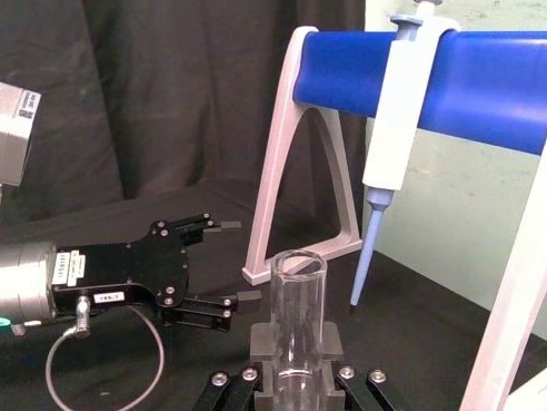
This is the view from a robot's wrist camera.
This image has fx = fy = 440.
I'd like the distance from the camera to the point at (13, 305). Report lengths in centimetres. Format: JSON
Answer: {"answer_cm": 29.4}
Give me the depth of the point at (157, 55). Report lengths in centimetres. Format: JSON
Answer: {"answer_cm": 70.7}
Checking: how far is the point at (209, 119) from my camera right now (centimetres)? Format: JSON
Answer: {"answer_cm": 79.3}
The point at (102, 346) — depth (centimetres)? Format: JSON
Answer: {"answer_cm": 41.4}
How far into the scene is the point at (167, 38), counting from the camera (centimetres)? Format: JSON
Answer: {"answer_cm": 70.5}
